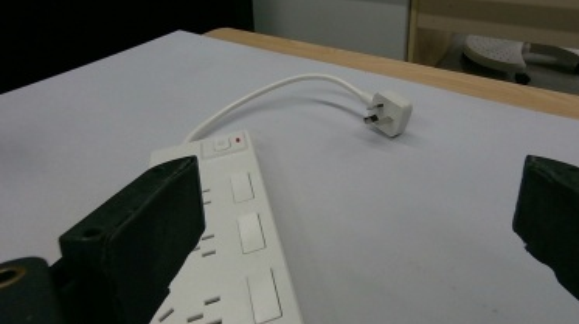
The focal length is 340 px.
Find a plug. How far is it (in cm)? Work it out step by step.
Position in the image: (390, 110)
Edges: (371, 104), (407, 122)
Size in pixels = √((407 - 371)² + (122 - 104)²) = 40 px
Physical size ≈ 3.7 cm
Distance from the camera = focal length · physical size / size in pixels = 340 · 3.7 / 40 = 31.4 cm
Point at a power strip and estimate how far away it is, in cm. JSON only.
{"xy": [232, 295], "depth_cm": 17.8}
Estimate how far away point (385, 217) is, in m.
0.245
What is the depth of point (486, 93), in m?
0.402
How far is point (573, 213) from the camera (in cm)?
7.3
